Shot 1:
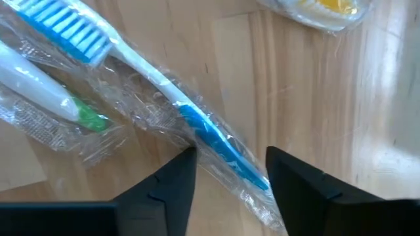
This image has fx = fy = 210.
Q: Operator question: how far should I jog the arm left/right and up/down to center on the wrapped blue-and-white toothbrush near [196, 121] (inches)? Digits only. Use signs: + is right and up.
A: (-0.7, 0.9)
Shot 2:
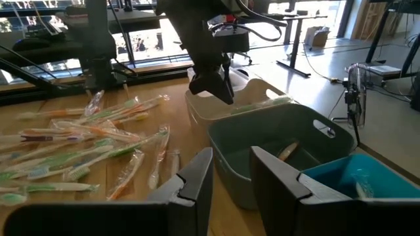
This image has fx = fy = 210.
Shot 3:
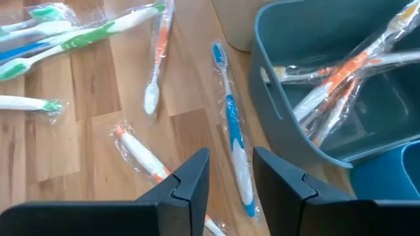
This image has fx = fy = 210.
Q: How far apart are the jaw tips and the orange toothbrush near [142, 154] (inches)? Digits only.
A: 4.5
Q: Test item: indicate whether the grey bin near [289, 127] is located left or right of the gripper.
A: right
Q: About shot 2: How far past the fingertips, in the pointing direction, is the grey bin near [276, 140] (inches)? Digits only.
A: 11.3
